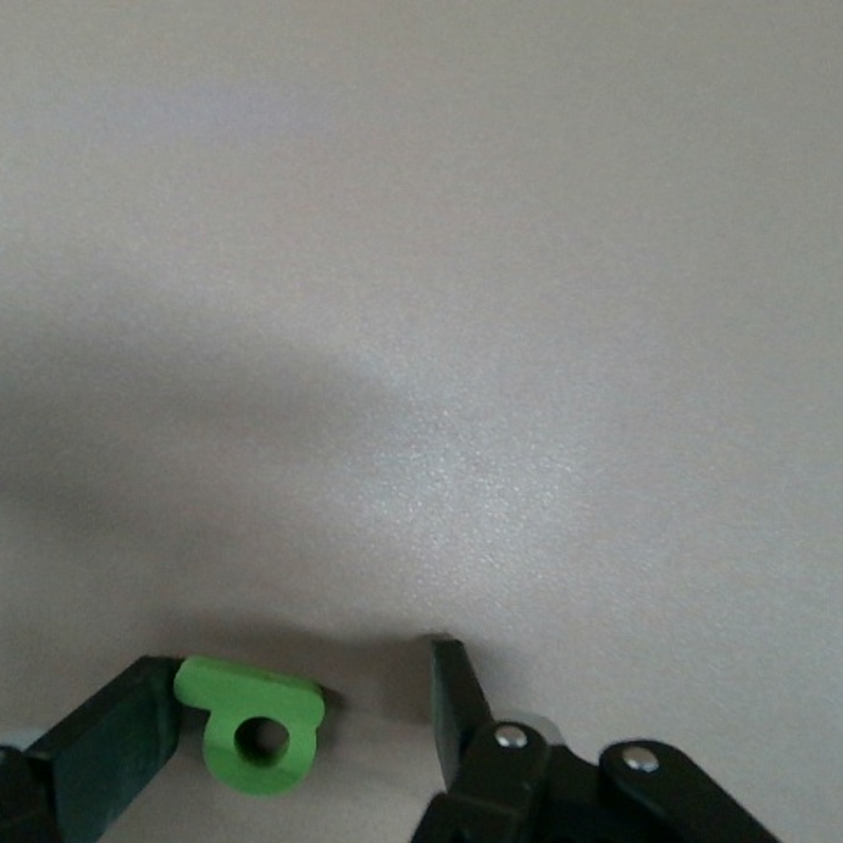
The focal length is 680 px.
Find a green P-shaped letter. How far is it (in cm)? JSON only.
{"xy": [239, 694], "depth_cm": 14.0}
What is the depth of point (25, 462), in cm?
14.5
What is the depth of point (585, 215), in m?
0.16
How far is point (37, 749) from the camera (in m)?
0.11
